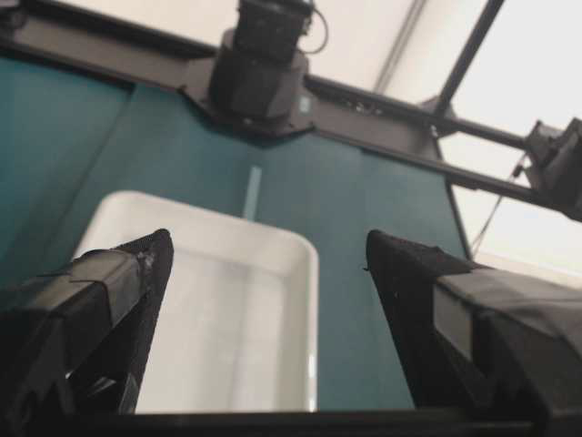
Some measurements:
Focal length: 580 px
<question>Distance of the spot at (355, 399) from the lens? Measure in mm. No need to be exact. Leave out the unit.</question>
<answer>513</answer>
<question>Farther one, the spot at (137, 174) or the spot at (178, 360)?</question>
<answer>spot at (137, 174)</answer>
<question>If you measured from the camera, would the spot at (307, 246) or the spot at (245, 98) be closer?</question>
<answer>spot at (307, 246)</answer>
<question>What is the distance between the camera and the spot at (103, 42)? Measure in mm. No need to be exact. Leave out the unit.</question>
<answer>844</answer>
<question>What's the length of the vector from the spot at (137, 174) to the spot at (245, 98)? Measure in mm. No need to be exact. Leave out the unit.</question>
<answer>200</answer>
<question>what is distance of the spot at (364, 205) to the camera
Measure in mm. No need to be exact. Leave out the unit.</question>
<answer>730</answer>
